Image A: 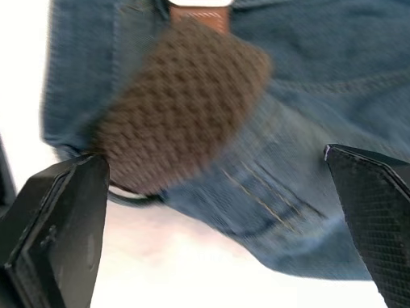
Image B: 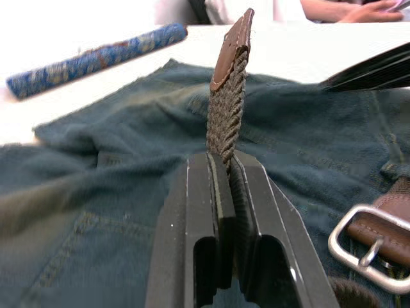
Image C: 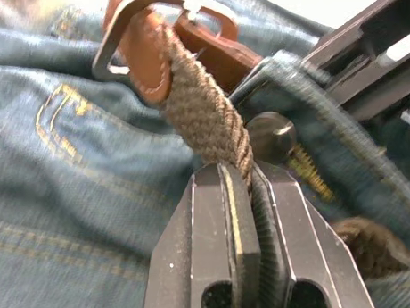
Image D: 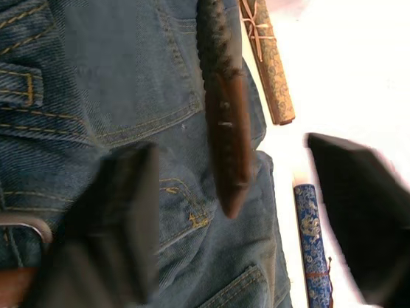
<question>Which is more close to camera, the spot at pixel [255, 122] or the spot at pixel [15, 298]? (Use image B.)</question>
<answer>the spot at pixel [15, 298]</answer>
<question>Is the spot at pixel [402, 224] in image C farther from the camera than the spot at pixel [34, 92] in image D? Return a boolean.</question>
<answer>false</answer>
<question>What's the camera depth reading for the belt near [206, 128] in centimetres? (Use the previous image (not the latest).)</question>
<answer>roughly 9.6 centimetres</answer>
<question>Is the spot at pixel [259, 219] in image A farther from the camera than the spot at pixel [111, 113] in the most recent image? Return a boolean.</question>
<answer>false</answer>
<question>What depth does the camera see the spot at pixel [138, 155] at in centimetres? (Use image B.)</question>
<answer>roughly 24.3 centimetres</answer>
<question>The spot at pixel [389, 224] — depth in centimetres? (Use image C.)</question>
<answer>roughly 9.8 centimetres</answer>
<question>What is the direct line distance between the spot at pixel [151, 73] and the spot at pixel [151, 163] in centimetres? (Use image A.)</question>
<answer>roughly 2.5 centimetres</answer>
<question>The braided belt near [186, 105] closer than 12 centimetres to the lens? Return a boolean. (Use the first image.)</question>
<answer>true</answer>
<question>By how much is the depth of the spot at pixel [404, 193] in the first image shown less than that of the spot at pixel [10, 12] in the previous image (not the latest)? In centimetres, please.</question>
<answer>15.1 centimetres</answer>
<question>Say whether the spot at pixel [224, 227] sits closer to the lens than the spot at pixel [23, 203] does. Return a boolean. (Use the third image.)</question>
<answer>true</answer>
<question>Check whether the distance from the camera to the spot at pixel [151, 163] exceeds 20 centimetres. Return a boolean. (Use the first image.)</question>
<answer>false</answer>
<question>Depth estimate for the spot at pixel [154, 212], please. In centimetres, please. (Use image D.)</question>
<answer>roughly 8.7 centimetres</answer>
